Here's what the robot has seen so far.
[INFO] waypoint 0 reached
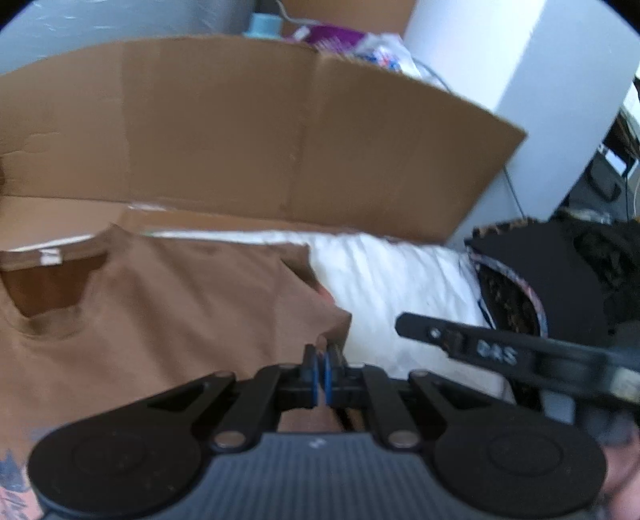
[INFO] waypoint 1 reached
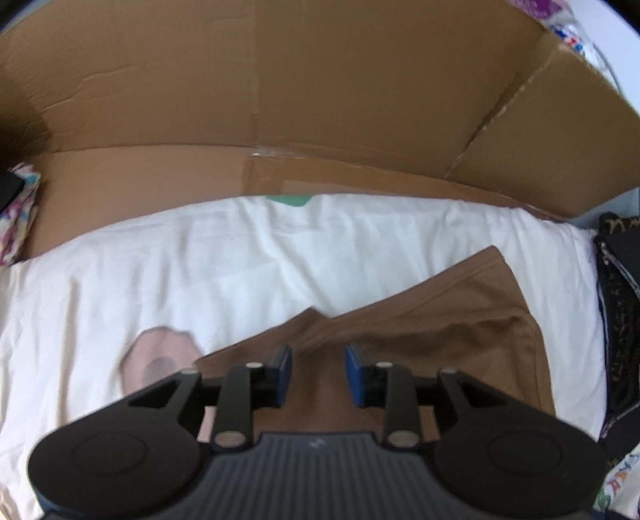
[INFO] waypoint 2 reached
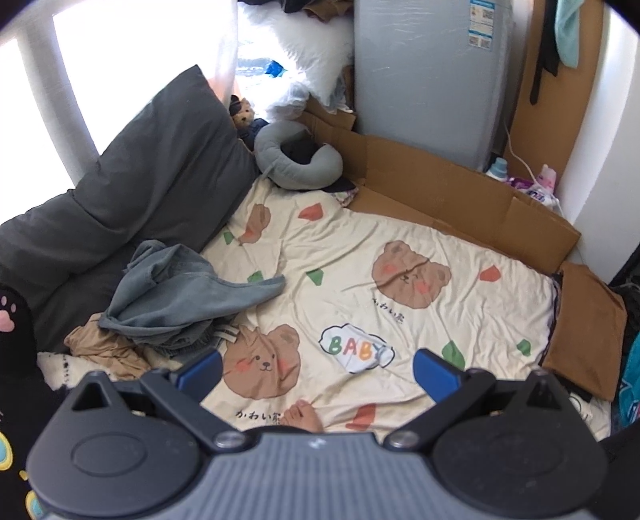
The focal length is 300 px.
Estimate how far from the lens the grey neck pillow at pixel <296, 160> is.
Approximately 93.3 cm.
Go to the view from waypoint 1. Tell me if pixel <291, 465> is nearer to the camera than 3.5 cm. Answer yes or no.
no
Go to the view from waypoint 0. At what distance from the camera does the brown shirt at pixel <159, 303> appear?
Roughly 24.4 cm from the viewpoint.
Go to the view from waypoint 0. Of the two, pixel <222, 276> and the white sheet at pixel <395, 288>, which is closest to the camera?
Pretty sure it's pixel <222, 276>.
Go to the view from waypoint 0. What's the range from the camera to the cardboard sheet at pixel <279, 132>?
I'd say 30.0 cm.
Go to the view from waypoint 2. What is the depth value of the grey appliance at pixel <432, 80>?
Looks like 68.3 cm.
